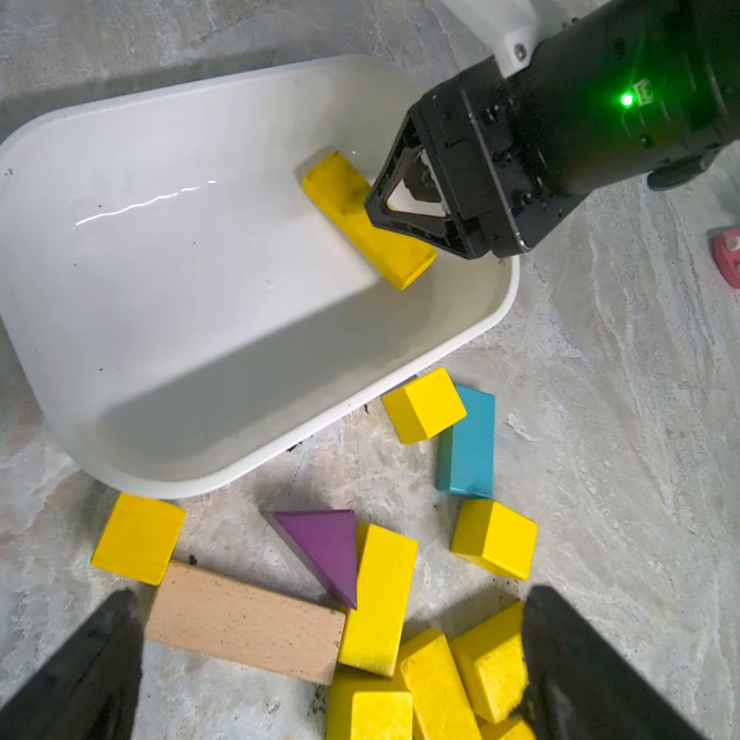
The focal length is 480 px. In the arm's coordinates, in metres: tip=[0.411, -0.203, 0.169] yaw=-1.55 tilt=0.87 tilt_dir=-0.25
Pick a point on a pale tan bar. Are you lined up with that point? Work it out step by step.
Pale tan bar: at (242, 624)
Going straight down, the gripper lands at: (235, 554)
Offset right in the image: about 0.002 m
Offset up in the image: about -0.026 m
Image right, in the arm's axes = (cos(yaw), sin(yaw)) = (cos(-1.55), sin(-1.55)) = (0.021, -1.000)
Image up, in the arm's axes = (-sin(yaw), cos(yaw)) = (1.000, 0.021)
Move = offset right * image right + offset up * image up = 0.002 * (0.021, -1.000) + (-0.026) * (1.000, 0.021) = (-0.026, -0.003) m
Target = tip + move = (0.411, -0.203) + (-0.026, -0.003) = (0.385, -0.206) m
Distance to move = sqrt((-0.026)^2 + (-0.003)^2) = 0.026 m
Lined up (within 0.02 m)? 0.026 >= 0.02, so no
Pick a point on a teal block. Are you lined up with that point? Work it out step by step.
Teal block: at (468, 442)
Going straight down, the gripper lands at: (235, 554)
Offset right in the image: about 0.129 m
Offset up in the image: about 0.055 m
Image right, in the arm's axes = (cos(yaw), sin(yaw)) = (cos(-1.55), sin(-1.55)) = (0.021, -1.000)
Image up, in the arm's axes = (-sin(yaw), cos(yaw)) = (1.000, 0.021)
Move = offset right * image right + offset up * image up = 0.129 * (0.021, -1.000) + 0.055 * (1.000, 0.021) = (0.058, -0.128) m
Target = tip + move = (0.411, -0.203) + (0.058, -0.128) = (0.469, -0.331) m
Distance to move = sqrt(0.058^2 + (-0.128)^2) = 0.141 m
Lined up (within 0.02 m)? 0.141 >= 0.02, so no
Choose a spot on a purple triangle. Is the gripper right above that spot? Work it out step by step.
Purple triangle: at (324, 545)
Going straight down, the gripper lands at: (235, 554)
Offset right in the image: about 0.037 m
Offset up in the image: about 0.004 m
Image right, in the arm's axes = (cos(yaw), sin(yaw)) = (cos(-1.55), sin(-1.55)) = (0.021, -1.000)
Image up, in the arm's axes = (-sin(yaw), cos(yaw)) = (1.000, 0.021)
Move = offset right * image right + offset up * image up = 0.037 * (0.021, -1.000) + 0.004 * (1.000, 0.021) = (0.005, -0.037) m
Target = tip + move = (0.411, -0.203) + (0.005, -0.037) = (0.416, -0.240) m
Distance to move = sqrt(0.005^2 + (-0.037)^2) = 0.037 m
Lined up (within 0.02 m)? 0.037 >= 0.02, so no
